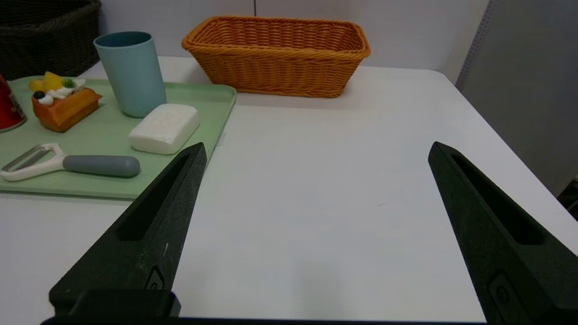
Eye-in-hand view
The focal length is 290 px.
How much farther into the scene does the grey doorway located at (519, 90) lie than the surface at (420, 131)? 10.5 inches
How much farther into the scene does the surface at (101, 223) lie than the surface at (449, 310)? 2.1 inches
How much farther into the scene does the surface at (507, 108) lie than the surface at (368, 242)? 17.9 inches
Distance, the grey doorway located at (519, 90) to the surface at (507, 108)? 1.9 inches
